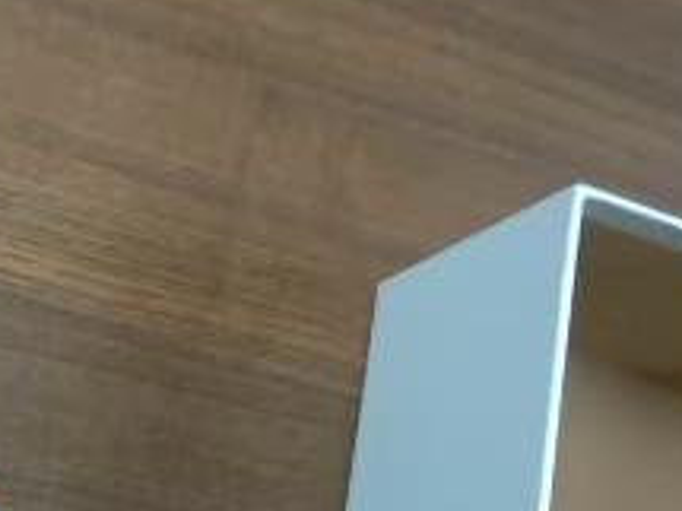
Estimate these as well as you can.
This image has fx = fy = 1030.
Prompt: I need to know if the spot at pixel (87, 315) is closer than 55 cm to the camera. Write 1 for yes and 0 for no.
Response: 1

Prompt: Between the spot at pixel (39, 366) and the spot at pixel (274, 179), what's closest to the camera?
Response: the spot at pixel (39, 366)

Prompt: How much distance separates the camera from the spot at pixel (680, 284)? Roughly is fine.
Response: 33 cm

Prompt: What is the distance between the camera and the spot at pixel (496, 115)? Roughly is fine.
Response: 42 cm

